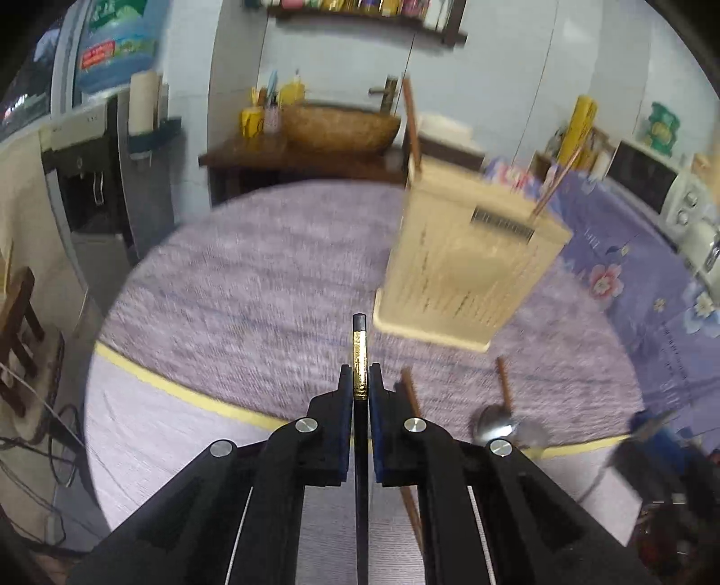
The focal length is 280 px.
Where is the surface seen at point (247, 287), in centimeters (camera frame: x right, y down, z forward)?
(-12.4, -1.6, 28.4)

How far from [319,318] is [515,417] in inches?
8.70

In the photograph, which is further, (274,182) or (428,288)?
(274,182)

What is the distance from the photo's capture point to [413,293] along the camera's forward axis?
0.24 metres

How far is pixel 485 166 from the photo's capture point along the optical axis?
745 millimetres

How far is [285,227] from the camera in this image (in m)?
0.38

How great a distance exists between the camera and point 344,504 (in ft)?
0.51

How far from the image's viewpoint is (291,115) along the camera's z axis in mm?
640

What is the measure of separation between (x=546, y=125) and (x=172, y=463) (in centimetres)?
157.9

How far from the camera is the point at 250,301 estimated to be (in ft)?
0.89

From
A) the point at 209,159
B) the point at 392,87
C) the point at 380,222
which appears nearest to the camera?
the point at 380,222

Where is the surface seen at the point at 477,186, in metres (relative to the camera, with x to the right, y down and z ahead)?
(0.109, -0.108, 0.226)

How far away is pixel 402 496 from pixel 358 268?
0.26 metres

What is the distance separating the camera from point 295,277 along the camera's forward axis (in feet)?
1.02

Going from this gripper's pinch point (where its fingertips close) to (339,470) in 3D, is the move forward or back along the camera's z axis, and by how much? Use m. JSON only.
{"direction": "back", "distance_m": 0.069}

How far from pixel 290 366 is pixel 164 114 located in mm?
910

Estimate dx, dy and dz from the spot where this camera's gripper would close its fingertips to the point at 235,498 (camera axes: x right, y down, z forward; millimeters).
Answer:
(-32, 15, -79)

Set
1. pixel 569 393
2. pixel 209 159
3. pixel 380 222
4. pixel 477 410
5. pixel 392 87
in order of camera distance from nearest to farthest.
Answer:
1. pixel 477 410
2. pixel 569 393
3. pixel 380 222
4. pixel 209 159
5. pixel 392 87

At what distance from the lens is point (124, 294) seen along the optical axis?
23.4 centimetres

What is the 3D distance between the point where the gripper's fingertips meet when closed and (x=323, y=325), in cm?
14.2

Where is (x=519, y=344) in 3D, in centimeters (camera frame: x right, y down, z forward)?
(19.6, 5.2, 29.8)

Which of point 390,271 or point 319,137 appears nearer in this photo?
point 390,271

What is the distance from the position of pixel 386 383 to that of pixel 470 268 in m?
0.12

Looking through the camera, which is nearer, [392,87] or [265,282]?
[265,282]

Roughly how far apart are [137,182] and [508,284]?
2.958ft

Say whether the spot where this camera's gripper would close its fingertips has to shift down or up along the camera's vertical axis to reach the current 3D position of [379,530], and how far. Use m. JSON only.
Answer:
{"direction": "down", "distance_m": 0.123}

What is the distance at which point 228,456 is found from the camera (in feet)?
0.20
